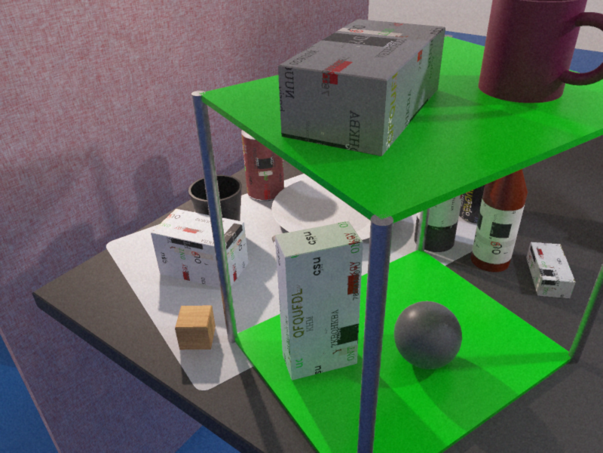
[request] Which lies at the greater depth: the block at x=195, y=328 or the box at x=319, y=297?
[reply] The block.
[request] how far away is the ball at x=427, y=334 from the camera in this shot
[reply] Around 54.4 centimetres.
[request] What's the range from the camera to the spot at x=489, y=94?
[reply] Around 44.2 centimetres.
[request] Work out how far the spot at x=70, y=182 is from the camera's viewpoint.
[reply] Around 91.0 centimetres.
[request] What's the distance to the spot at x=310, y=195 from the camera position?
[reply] Around 90.3 centimetres.
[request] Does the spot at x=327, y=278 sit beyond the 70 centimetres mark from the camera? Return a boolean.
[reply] False
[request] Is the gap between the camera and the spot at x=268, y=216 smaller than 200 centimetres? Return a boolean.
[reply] True
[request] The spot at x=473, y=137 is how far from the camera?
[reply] Around 37.6 centimetres.
